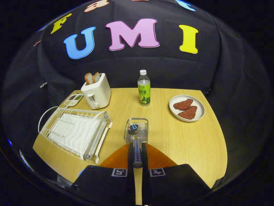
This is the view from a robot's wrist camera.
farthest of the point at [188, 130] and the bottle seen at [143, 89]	The bottle seen at [143, 89].
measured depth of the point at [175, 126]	364 mm.
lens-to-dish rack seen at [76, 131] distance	381 mm.
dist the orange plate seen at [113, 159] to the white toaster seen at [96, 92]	421 mm.
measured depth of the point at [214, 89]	677 mm.
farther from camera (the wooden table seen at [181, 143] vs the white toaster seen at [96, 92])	The white toaster.
